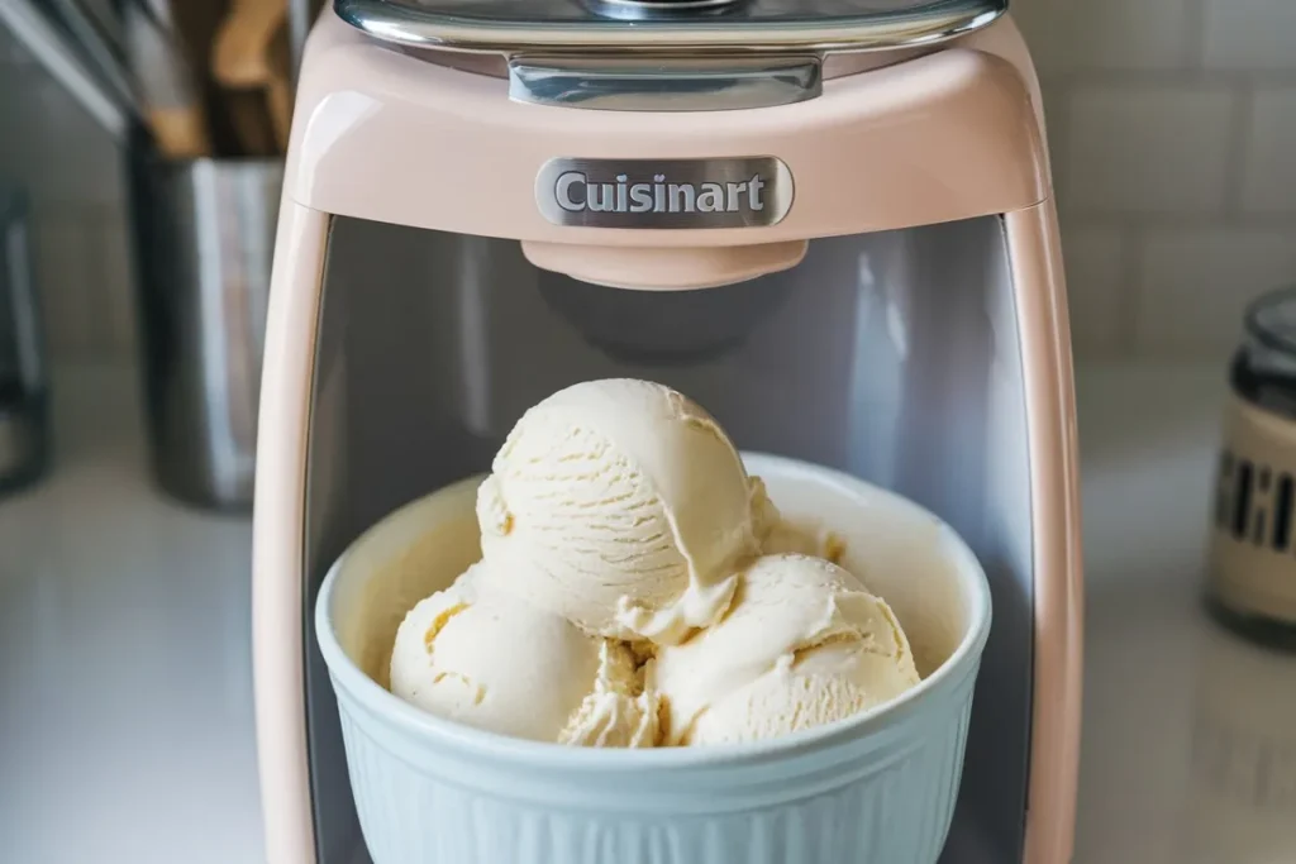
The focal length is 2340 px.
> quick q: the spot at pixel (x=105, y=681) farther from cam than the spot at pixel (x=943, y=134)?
Yes.
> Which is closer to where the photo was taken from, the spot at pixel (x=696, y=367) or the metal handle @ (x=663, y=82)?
I'd say the metal handle @ (x=663, y=82).
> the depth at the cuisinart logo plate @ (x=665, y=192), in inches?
The cuisinart logo plate @ (x=665, y=192) sits about 23.1 inches away.
